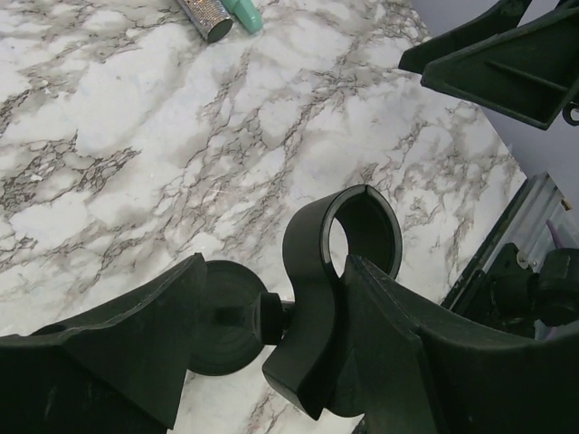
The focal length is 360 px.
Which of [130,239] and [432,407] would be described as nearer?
[432,407]

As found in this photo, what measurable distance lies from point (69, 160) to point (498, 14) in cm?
39.1

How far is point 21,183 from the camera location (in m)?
0.304

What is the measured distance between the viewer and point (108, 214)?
12.96 inches

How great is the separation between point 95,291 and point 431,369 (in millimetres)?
320

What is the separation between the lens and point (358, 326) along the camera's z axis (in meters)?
0.124

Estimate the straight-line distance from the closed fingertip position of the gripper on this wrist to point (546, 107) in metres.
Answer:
0.199

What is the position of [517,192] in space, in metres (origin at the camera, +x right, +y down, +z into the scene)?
(0.414, -0.054, 0.643)

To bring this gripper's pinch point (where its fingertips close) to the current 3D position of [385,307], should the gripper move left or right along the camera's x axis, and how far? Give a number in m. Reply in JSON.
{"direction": "right", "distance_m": 0.030}

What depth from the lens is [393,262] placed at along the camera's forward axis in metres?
0.163

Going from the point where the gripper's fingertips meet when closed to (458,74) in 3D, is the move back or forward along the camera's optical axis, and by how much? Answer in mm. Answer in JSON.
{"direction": "forward", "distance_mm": 72}

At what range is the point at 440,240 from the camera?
519mm

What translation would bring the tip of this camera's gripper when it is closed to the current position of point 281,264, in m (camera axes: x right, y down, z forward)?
(-0.005, 0.029, 0.247)

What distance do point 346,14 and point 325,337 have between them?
547 mm

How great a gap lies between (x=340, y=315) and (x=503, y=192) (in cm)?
59.9

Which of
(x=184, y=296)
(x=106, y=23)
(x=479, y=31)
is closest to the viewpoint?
(x=184, y=296)

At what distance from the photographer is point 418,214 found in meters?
0.511

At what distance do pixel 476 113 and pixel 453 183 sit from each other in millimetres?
172

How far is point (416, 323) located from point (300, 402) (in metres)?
0.078

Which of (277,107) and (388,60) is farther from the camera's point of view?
(388,60)

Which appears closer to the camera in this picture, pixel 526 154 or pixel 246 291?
pixel 246 291

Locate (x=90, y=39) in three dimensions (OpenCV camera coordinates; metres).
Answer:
(-0.206, -0.187, 0.359)

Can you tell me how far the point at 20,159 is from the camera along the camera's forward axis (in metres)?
0.308

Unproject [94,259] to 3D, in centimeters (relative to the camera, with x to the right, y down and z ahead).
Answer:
(-17.7, 3.5, 31.6)

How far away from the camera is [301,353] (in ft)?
0.485

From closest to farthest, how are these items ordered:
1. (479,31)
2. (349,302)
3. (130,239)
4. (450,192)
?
(349,302) → (479,31) → (130,239) → (450,192)

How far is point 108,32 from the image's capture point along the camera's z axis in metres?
0.369
